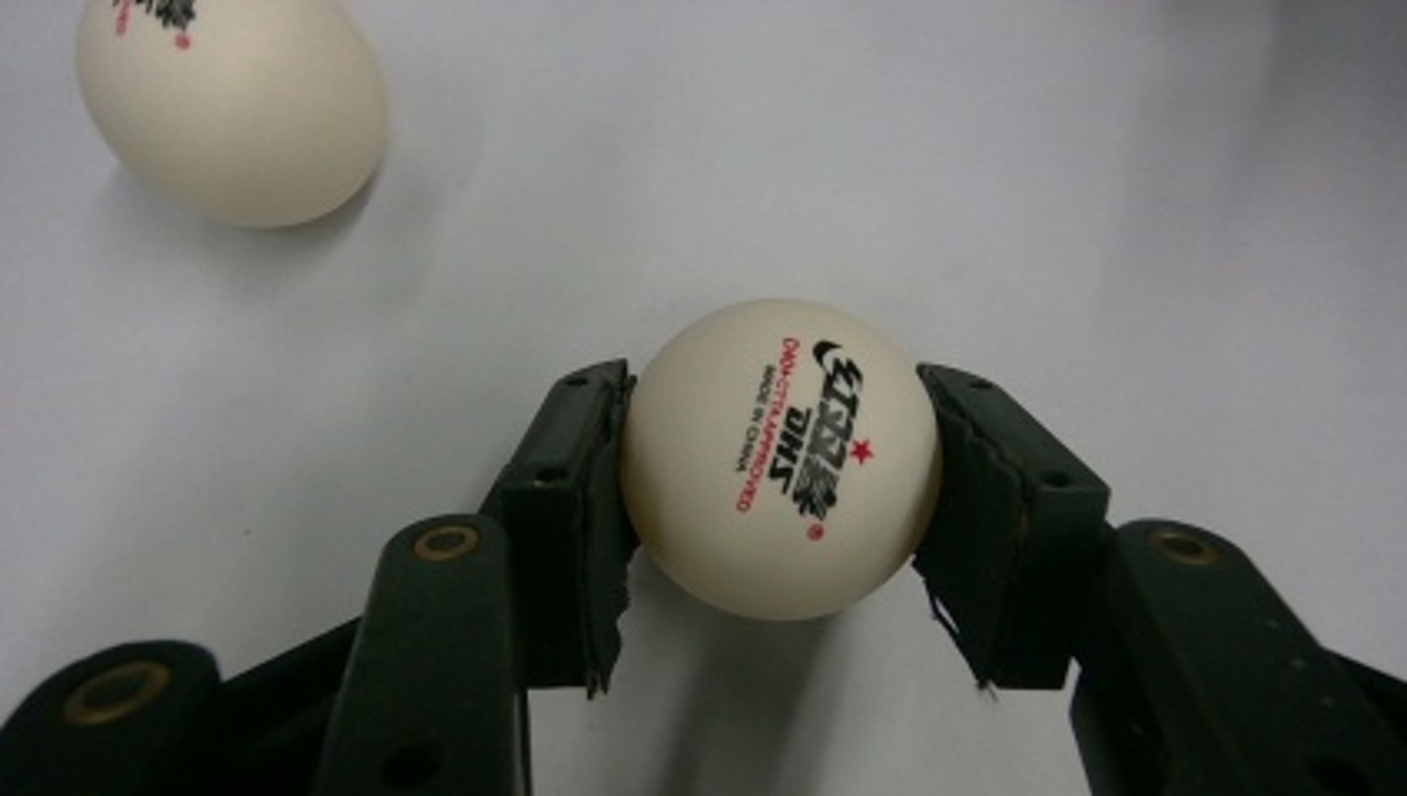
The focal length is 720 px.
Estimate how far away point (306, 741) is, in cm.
6.0
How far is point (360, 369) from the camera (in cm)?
12.0
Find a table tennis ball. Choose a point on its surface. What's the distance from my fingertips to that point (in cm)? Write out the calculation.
Where the fingertips would meet: at (769, 439), depth ~ 11.2 cm
Table tennis ball: at (778, 449), depth ~ 6.4 cm
Forward = object depth - fingertip depth = 6.4 - 11.2 = -4.8 cm
Right of the fingertips ~ -0.4 cm
Down from the fingertips ~ -0.2 cm
Straight-line distance = sqrt(forward**2 + right**2 + down**2) = sqrt((-4.8)**2 + (-0.4)**2 + (-0.2)**2) = 4.8 cm
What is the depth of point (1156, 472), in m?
0.13
